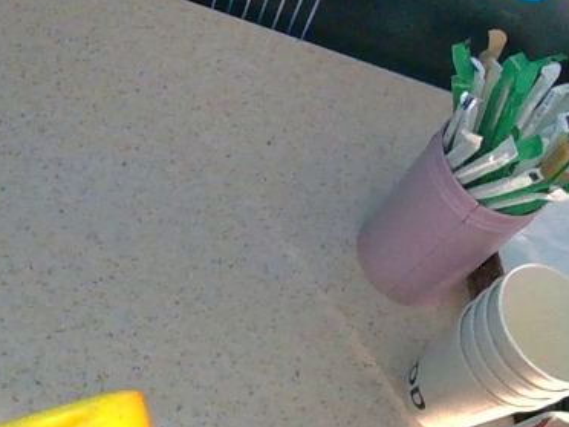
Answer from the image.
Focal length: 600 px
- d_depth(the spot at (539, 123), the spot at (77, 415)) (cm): 35.2
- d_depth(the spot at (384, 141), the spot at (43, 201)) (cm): 16.5
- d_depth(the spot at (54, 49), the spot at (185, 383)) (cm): 13.4
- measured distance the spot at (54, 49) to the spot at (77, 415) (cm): 56.0
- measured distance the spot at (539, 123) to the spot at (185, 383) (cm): 33.0
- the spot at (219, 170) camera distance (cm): 56.4
